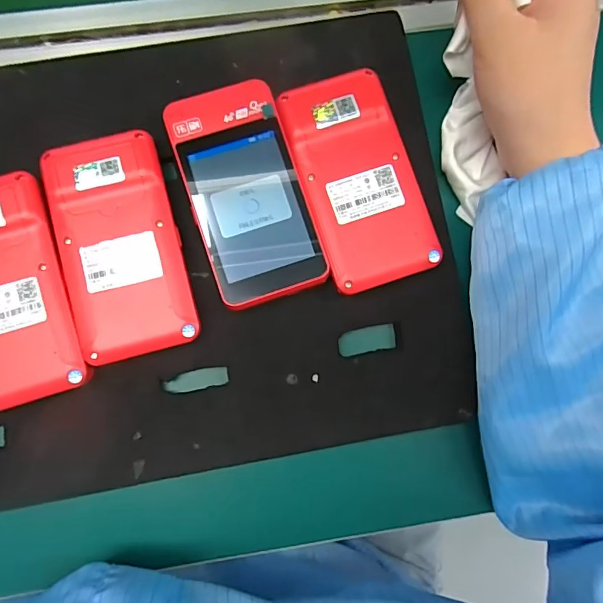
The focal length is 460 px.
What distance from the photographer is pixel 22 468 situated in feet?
0.812

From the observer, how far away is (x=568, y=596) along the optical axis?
203 millimetres

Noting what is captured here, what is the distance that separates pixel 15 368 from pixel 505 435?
0.833 feet

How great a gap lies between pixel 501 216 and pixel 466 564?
0.380 meters

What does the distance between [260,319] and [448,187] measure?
0.450 feet

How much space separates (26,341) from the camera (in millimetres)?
238

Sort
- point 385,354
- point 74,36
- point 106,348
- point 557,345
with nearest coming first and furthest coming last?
point 557,345, point 106,348, point 385,354, point 74,36

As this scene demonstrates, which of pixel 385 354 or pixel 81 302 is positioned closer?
pixel 81 302

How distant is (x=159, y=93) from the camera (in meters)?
0.270

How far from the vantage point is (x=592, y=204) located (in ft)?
0.666

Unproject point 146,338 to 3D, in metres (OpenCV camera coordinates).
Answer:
(-0.081, 0.019, 0.241)

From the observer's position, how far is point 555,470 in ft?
0.752

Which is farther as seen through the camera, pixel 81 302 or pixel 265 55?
pixel 265 55

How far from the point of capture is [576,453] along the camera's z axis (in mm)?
223

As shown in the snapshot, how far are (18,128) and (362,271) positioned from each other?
21.1cm

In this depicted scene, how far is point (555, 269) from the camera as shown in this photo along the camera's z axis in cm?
20.8

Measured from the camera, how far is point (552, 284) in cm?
20.9

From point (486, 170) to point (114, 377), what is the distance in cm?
24.7

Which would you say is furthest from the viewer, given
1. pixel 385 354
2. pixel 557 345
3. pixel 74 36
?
pixel 74 36

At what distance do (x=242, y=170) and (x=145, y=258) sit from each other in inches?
2.77

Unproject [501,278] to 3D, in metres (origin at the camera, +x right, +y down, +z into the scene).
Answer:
(0.099, -0.011, 0.227)

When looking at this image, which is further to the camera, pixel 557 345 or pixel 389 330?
pixel 389 330

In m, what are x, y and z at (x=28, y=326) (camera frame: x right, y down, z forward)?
(-0.141, 0.013, 0.238)
